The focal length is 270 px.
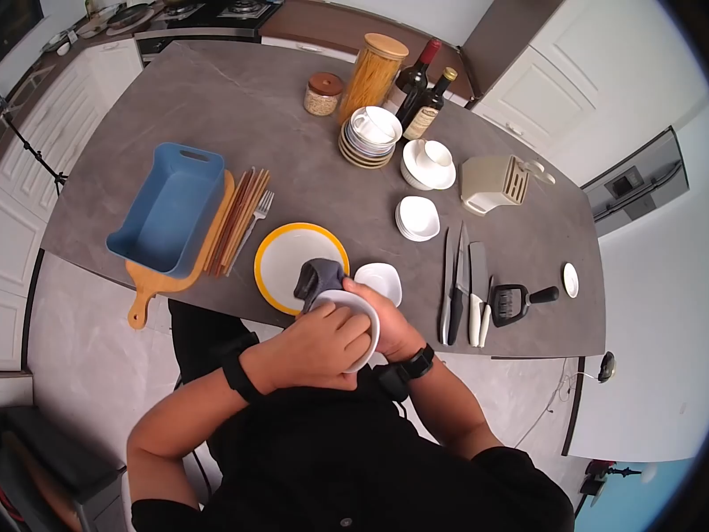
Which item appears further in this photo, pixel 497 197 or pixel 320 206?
pixel 497 197

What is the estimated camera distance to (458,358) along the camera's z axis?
4.965ft

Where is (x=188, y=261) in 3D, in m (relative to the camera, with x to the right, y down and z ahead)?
(-0.286, -0.006, 0.409)

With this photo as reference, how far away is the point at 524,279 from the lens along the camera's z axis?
27.97 inches

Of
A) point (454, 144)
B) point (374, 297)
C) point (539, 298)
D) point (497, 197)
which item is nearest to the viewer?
point (374, 297)

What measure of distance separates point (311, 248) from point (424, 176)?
304 millimetres

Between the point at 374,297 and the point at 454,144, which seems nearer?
the point at 374,297

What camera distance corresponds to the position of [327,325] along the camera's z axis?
0.315 m

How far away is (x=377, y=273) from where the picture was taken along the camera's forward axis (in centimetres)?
54.0

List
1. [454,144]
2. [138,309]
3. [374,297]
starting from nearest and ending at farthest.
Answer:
[374,297]
[138,309]
[454,144]

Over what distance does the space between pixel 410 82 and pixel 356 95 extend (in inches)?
5.26

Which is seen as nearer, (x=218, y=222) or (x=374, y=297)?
(x=374, y=297)

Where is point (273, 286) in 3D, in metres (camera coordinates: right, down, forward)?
(-0.145, 0.037, 0.472)

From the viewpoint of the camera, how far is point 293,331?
1.007 ft

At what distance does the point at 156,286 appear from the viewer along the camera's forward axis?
42.7 centimetres

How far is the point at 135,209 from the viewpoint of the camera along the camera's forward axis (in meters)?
0.387

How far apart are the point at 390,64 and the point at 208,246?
0.533 metres

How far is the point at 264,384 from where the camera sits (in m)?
0.285

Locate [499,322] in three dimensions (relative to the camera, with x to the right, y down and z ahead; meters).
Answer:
(0.384, 0.150, 0.633)

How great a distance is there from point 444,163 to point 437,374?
45.8 centimetres

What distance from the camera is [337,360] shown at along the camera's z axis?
303 millimetres

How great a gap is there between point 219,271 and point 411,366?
38.4 centimetres

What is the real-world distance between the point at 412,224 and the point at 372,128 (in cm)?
22.7
